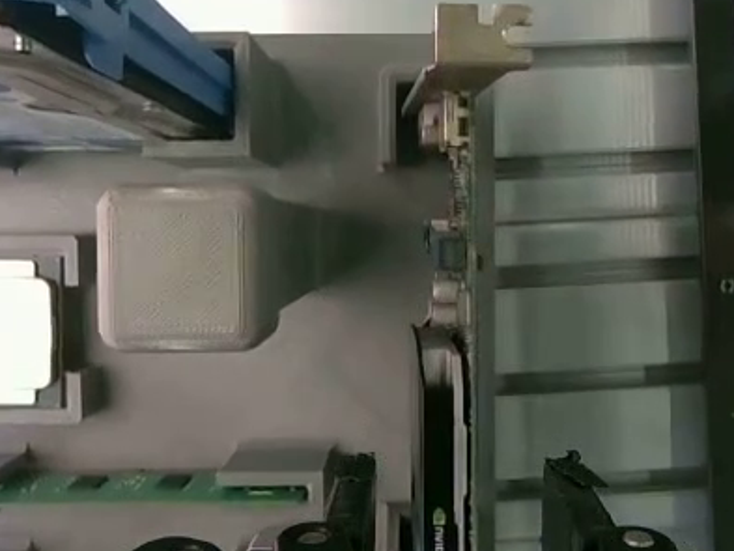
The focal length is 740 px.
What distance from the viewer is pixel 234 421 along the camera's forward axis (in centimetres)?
27.3

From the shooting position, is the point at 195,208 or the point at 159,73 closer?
the point at 195,208

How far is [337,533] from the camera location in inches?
4.15

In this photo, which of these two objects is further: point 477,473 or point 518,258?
point 518,258

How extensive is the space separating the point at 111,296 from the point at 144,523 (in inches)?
6.85

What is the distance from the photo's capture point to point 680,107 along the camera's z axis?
25.7 cm

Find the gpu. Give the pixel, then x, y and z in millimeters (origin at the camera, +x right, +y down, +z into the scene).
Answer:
[449,413], at (21, 35, 189)

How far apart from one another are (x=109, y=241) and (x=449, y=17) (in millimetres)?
74

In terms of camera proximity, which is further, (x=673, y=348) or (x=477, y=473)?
(x=673, y=348)

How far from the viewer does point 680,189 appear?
0.260m

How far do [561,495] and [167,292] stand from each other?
0.077m

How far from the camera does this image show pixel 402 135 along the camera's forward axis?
22.9 centimetres

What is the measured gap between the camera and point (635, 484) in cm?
26.9

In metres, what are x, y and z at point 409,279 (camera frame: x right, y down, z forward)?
(0.016, 0.001, 0.266)

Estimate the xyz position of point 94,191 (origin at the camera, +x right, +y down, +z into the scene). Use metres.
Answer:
(-0.096, -0.030, 0.269)

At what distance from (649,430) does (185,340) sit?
0.655 ft

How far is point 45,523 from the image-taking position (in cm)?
27.9

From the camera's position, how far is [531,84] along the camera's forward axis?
0.262m
